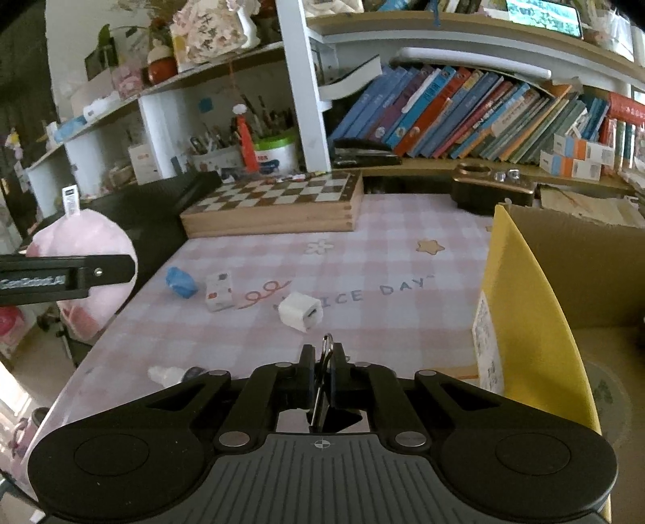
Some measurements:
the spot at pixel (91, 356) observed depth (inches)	11
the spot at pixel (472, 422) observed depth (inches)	2
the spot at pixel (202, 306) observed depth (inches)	13
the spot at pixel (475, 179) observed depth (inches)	15
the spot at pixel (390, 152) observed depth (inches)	21
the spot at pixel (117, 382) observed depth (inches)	9
